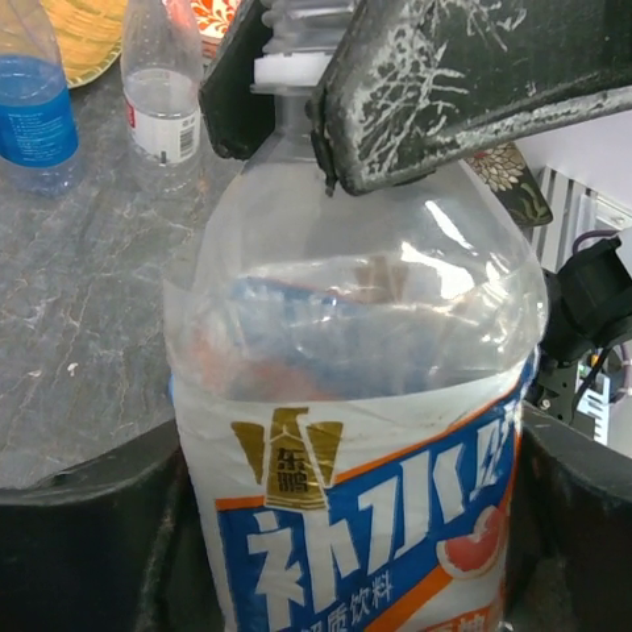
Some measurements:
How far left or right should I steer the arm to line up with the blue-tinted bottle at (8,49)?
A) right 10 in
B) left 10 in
B) left 10 in

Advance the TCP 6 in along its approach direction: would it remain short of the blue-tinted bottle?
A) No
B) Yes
B) Yes

